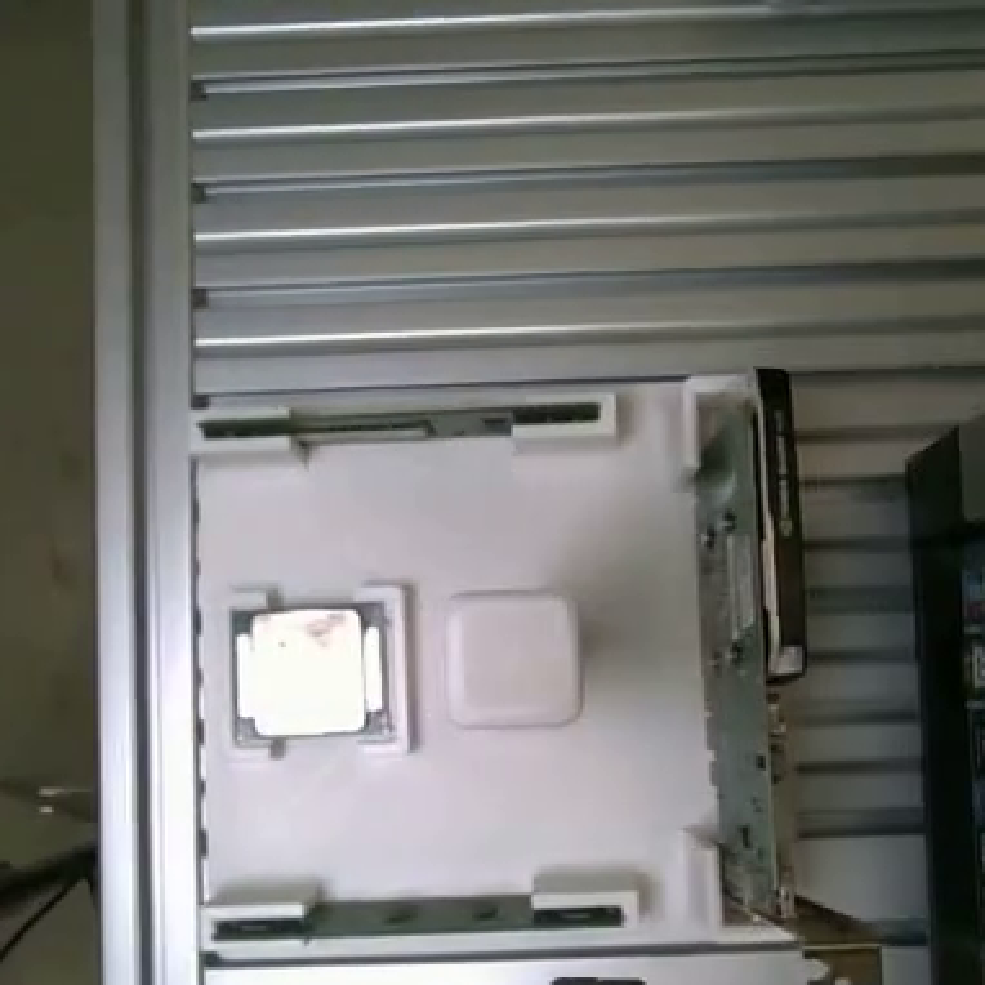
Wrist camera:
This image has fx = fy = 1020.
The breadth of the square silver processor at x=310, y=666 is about 0.05 meters.
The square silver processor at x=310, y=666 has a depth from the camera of 0.34 meters.
